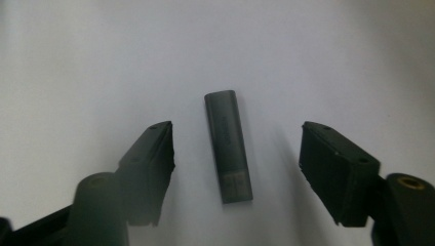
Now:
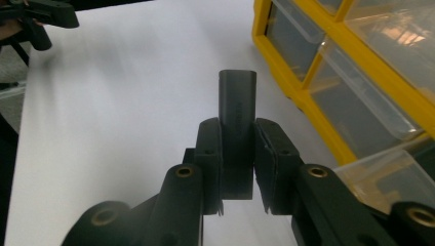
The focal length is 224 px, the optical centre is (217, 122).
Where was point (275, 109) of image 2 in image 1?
[424, 30]
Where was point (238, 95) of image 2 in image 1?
moved
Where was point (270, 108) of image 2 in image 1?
[411, 28]
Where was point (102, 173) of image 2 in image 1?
[79, 152]
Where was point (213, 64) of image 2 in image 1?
out of view
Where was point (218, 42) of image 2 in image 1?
out of view
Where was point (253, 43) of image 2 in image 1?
out of view
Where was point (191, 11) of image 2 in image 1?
out of view
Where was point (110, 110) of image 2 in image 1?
[95, 34]
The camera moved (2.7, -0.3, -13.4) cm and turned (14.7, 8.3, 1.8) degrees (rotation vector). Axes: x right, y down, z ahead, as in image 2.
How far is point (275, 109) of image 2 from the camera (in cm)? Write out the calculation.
In image 1: (424, 30)
Lens distortion: small
With the camera's turn undone = (424, 30) rotated by (-14.7, -8.3, -1.8) degrees = (358, 93)
Disparity in x = 358 - 275 = 83 px
Pixels from centre = 358 - 217 = 141 px
Depth = (focal length * move right - pixels from centre * move ahead) / disparity = (224 * 2.7 - 141 * (-13.4)) / 83 = (604.8 - (-1889.4)) / 83 = 2494.2 / 83 = 30.1 cm
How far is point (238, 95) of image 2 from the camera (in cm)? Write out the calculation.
In image 1: it moved, so can't triangulate
Depth by eye ≈ 9.0 cm
